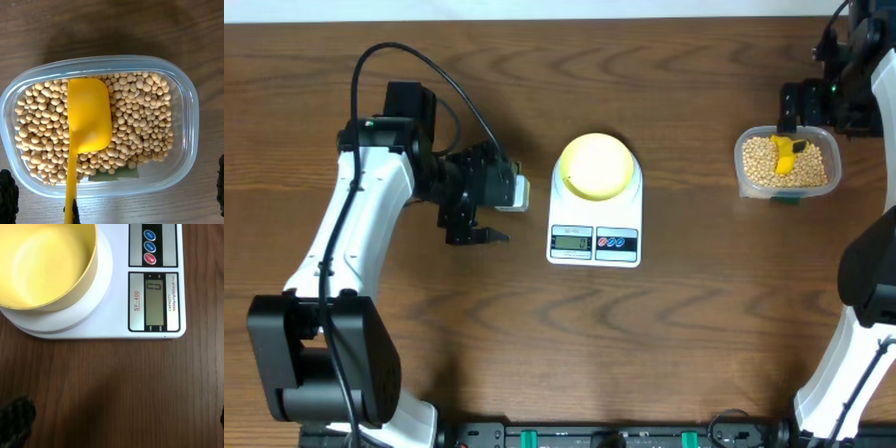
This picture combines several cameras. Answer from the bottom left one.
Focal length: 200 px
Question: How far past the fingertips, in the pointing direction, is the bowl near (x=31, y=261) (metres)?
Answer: Around 0.160 m to go.

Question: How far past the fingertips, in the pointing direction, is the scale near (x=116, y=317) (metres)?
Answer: Around 0.132 m to go.

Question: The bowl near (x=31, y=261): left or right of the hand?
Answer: left

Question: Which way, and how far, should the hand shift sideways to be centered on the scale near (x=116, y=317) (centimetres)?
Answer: Approximately 1.3 cm to the left.

